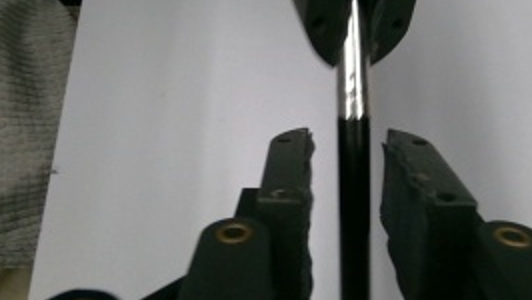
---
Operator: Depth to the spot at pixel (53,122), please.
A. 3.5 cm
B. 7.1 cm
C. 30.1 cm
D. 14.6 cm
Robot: C
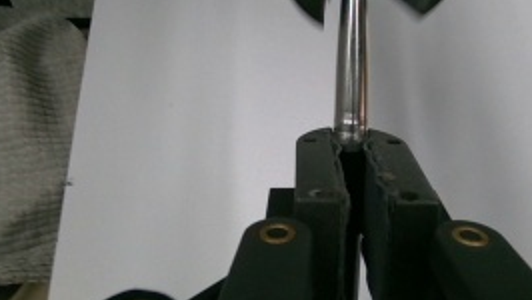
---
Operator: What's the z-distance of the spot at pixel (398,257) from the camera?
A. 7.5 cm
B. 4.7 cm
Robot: A
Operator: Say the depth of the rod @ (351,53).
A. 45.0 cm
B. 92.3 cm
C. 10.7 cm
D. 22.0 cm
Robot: C
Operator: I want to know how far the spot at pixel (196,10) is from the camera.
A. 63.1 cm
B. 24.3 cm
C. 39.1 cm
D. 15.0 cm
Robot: B
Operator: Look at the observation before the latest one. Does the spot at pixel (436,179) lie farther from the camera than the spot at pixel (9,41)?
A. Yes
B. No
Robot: B
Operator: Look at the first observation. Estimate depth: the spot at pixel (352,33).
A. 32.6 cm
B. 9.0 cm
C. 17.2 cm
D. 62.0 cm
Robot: B
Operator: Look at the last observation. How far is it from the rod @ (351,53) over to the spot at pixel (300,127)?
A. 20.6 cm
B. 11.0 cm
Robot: B
